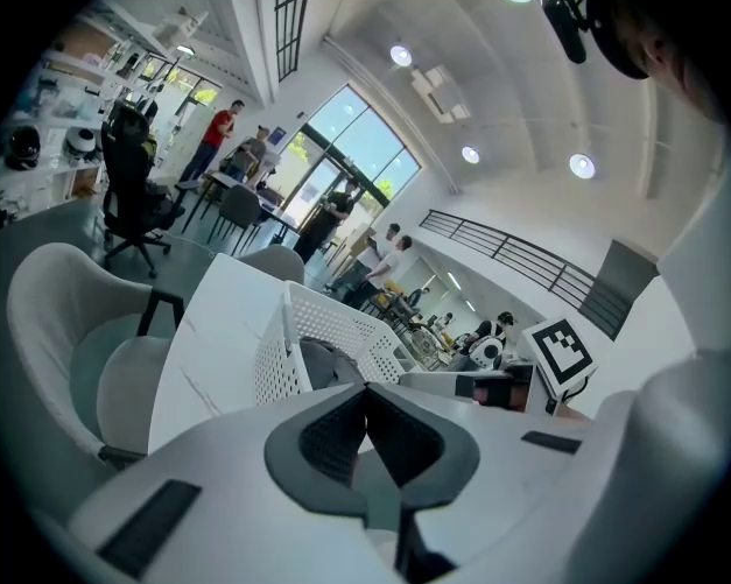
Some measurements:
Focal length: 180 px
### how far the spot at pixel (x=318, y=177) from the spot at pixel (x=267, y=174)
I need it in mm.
1414mm.

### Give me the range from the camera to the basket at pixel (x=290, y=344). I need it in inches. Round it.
8in.

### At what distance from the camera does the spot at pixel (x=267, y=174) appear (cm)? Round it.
375cm.

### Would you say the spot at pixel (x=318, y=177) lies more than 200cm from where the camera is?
Yes.

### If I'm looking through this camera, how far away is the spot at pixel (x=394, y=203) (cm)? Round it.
522cm.

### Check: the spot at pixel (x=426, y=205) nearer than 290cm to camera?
No.

